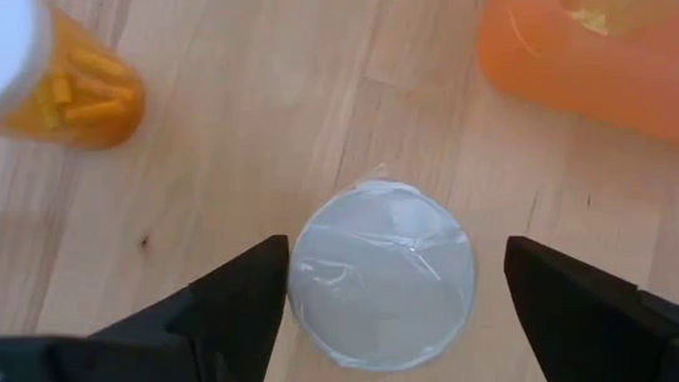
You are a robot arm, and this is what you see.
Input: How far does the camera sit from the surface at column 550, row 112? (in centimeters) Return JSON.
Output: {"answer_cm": 16.9}
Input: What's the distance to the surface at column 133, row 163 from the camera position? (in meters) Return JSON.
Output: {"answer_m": 0.156}
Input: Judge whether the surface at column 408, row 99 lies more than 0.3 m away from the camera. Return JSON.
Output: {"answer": false}
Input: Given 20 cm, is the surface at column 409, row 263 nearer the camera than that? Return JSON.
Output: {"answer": true}
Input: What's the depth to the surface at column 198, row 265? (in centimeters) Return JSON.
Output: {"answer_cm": 15.5}
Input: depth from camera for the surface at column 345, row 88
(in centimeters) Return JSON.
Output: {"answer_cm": 16.4}
